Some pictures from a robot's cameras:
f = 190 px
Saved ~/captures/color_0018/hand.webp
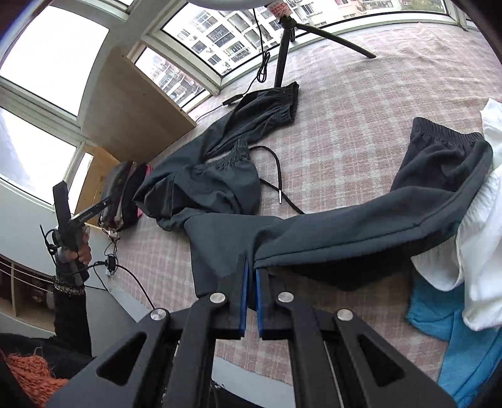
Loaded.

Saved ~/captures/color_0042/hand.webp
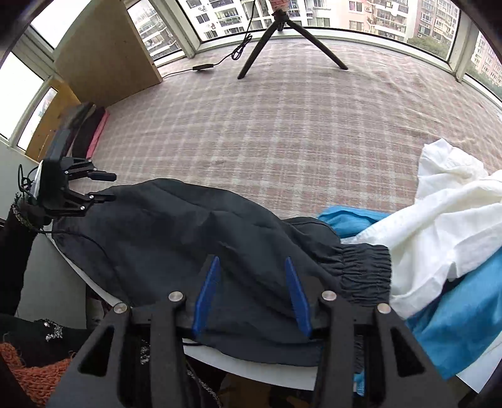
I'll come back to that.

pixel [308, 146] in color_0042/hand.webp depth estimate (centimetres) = 28.3
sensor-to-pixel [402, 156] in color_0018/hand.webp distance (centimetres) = 17.1
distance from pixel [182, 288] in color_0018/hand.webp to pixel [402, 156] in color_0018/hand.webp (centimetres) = 41.8
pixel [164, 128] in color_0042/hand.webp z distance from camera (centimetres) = 38.8
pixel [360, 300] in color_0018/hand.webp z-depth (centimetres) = 15.9
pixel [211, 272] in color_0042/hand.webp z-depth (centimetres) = 9.2
